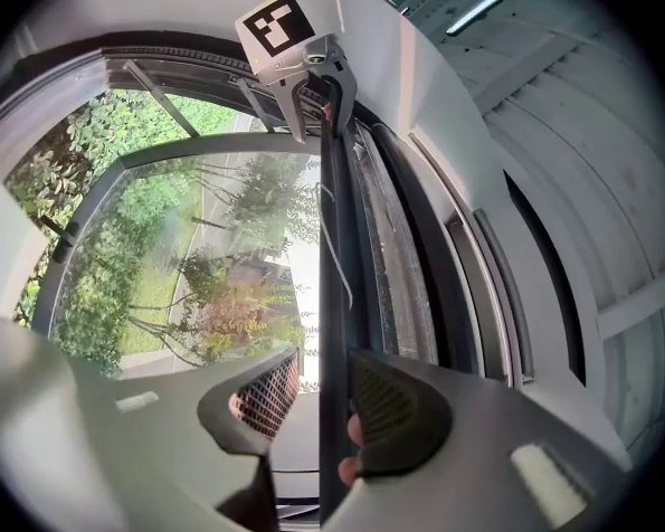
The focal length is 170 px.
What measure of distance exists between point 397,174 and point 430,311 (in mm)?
224

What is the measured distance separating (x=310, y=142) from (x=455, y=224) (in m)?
0.763

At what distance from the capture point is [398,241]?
0.649ft

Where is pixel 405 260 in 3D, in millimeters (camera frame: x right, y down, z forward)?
(84, -6, 189)

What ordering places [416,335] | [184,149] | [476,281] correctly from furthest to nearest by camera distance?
[476,281], [184,149], [416,335]

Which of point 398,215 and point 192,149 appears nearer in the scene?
point 398,215

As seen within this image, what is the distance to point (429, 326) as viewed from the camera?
0.156 m

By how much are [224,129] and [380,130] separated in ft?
1.328

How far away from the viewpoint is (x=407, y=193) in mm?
241

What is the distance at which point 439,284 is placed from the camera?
179 millimetres

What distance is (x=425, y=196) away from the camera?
0.237 meters

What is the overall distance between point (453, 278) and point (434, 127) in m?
0.466

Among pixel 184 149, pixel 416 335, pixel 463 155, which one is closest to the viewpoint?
pixel 416 335

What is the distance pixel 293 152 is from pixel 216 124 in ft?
0.769

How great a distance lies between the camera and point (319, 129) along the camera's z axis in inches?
14.16

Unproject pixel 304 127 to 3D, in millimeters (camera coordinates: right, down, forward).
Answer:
(-38, -198, 203)

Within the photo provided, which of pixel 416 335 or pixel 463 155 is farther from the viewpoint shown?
pixel 463 155

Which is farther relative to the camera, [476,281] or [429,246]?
[476,281]

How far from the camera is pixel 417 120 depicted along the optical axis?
35.1cm

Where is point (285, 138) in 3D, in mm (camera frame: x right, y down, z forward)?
(-115, -327, 364)

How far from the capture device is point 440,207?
0.667 metres

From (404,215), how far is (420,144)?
0.322 meters

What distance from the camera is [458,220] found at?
731 millimetres
